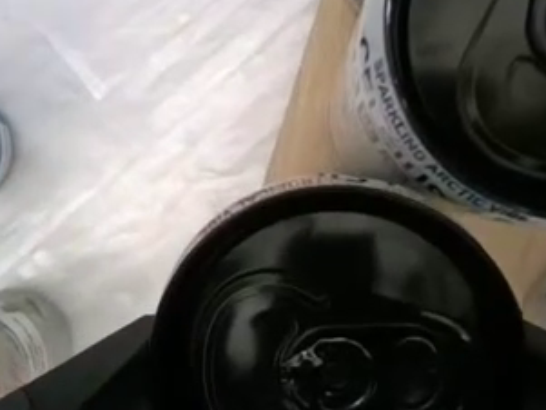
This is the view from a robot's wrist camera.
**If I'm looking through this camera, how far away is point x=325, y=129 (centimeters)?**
The camera is 24.0 cm from point x=325, y=129.

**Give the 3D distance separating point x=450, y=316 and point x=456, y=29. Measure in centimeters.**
Around 4.2 cm, point to point.

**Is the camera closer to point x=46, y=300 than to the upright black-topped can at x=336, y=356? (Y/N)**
N

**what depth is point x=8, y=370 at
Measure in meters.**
About 0.224 m from the camera.

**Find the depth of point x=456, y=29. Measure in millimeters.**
82 mm.

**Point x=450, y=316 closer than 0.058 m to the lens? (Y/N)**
N

